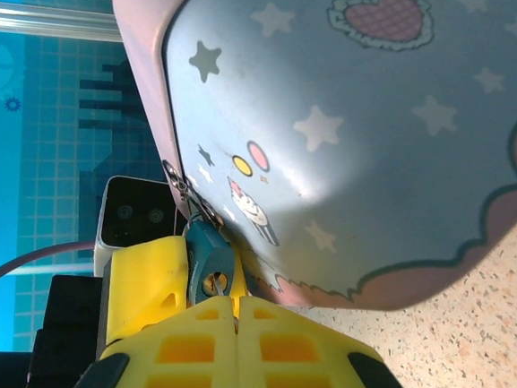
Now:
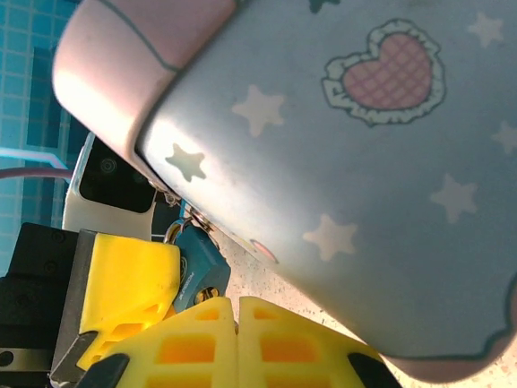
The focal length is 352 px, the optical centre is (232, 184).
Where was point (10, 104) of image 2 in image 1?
[62, 224]
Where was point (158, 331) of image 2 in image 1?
moved
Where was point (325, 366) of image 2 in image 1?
on the gripper
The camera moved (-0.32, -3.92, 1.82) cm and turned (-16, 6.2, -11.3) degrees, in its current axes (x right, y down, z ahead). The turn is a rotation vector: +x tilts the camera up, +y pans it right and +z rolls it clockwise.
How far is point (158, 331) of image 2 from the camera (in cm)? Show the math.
Same point in image 1: it moved, so can't triangulate
Depth by eye ≈ 7.2 cm
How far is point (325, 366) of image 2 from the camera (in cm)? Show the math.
Same point in image 1: it moves with the camera, so can't triangulate
Depth by eye ≈ 6.0 cm
